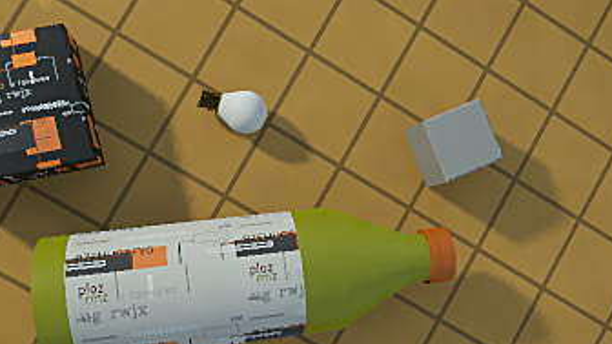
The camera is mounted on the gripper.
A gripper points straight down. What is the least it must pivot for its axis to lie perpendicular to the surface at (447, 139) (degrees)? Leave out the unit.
0

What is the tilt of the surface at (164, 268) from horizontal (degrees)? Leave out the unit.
21

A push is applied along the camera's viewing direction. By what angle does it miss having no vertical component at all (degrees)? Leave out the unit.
80

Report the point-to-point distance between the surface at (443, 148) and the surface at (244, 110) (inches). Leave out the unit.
4

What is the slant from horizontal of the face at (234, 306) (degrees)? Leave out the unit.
18

